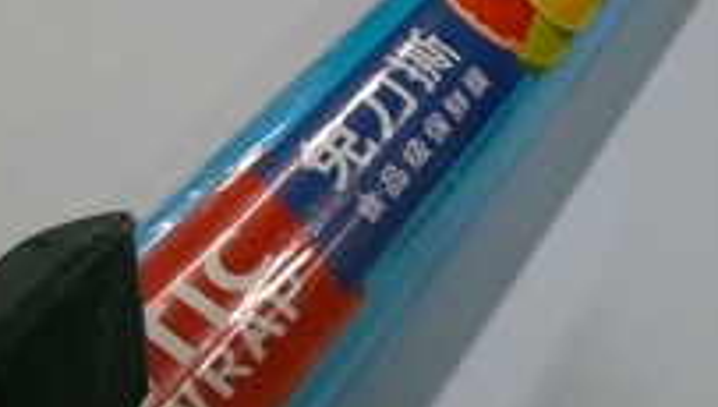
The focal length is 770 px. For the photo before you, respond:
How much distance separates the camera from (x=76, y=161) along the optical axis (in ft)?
0.918

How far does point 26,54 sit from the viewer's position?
342 mm

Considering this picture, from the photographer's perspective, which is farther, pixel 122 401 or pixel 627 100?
pixel 627 100

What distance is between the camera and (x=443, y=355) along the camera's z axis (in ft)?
0.618

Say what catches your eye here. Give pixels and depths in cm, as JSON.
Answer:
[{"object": "plastic wrap roll", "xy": [408, 104], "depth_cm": 17.5}]

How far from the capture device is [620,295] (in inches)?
7.35

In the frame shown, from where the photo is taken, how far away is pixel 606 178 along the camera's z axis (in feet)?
0.700

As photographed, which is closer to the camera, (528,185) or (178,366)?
(178,366)

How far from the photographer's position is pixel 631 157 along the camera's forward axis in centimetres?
21.6

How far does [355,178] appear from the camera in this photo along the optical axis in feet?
0.545

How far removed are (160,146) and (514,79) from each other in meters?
0.137

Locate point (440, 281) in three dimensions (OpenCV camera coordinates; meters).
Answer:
(0.022, 0.021, 0.204)

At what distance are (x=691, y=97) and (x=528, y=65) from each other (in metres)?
0.068

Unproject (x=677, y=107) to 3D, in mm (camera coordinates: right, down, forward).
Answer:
(96, -29, 225)

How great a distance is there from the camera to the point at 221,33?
1.037 feet

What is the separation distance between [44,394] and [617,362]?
5.34 inches

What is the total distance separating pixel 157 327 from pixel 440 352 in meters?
0.073

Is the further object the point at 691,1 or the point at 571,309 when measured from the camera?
the point at 691,1
